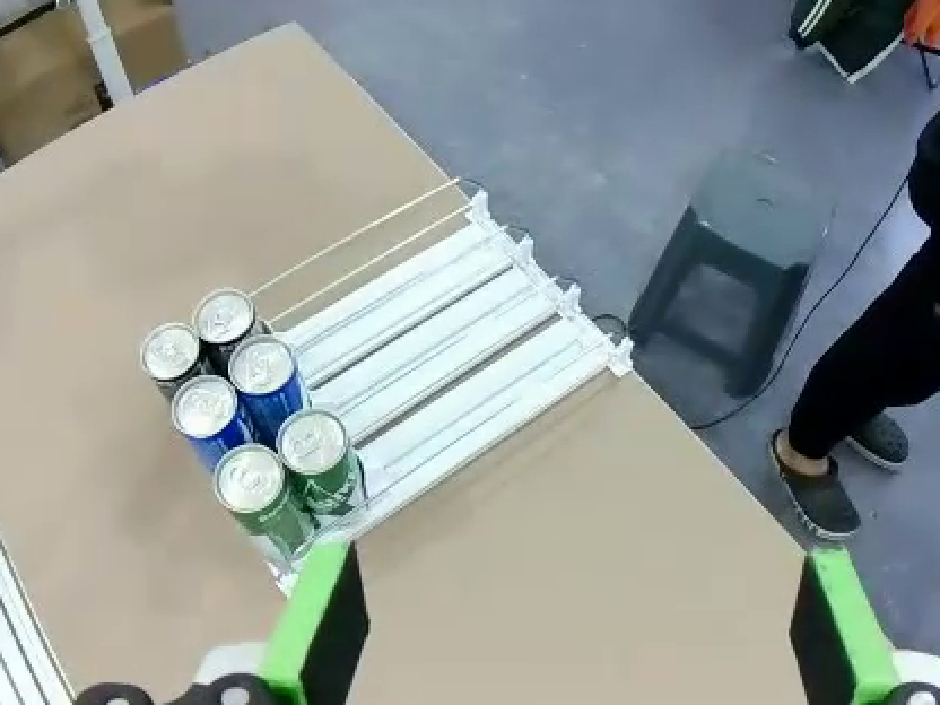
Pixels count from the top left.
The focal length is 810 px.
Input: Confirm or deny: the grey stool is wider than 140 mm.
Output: yes
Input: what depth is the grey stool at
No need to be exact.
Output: The grey stool is at a depth of 1499 mm.
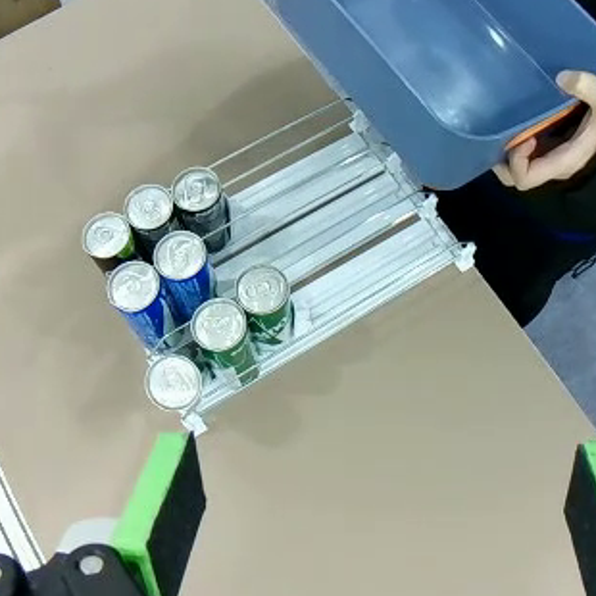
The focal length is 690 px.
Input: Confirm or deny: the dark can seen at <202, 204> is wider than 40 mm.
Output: yes
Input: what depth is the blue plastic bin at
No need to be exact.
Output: The blue plastic bin is at a depth of 637 mm.
